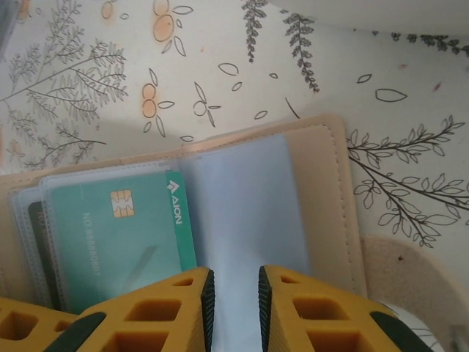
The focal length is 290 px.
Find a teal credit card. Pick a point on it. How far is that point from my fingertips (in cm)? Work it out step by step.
Where the fingertips would meet: at (237, 280), depth ~ 9.4 cm
Teal credit card: at (117, 242), depth ~ 12.7 cm
Ahead = object depth - fingertip depth = 12.7 - 9.4 = 3.3 cm
Right of the fingertips ~ -5.3 cm
Down from the fingertips ~ -0.5 cm
Distance = sqrt(ahead**2 + right**2 + down**2) = sqrt(3.3**2 + (-5.3)**2 + (-0.5)**2) = 6.3 cm
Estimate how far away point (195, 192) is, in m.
0.127
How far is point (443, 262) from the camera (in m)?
0.085
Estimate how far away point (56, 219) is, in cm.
12.8
